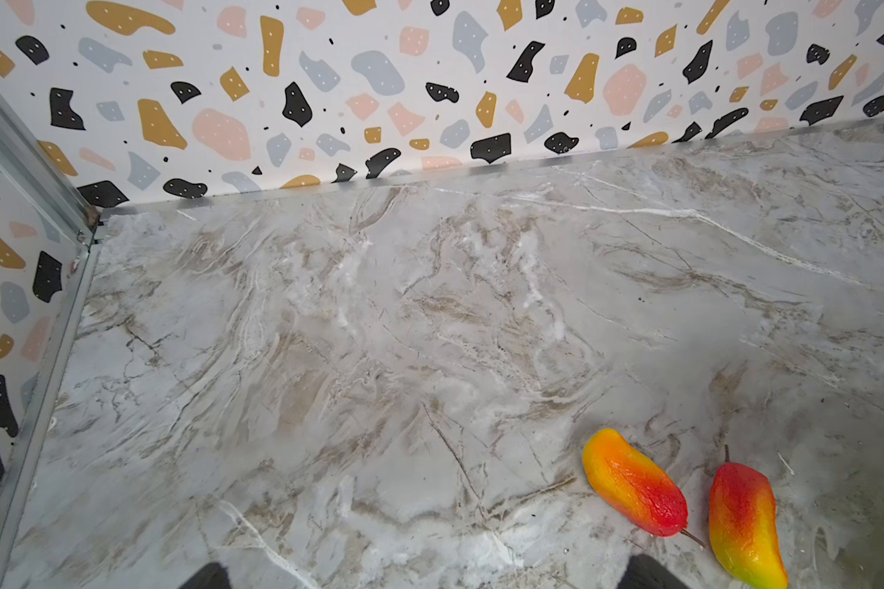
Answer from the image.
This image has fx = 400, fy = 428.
the elongated red-yellow fruit located at (630, 480) - width	4.2 centimetres
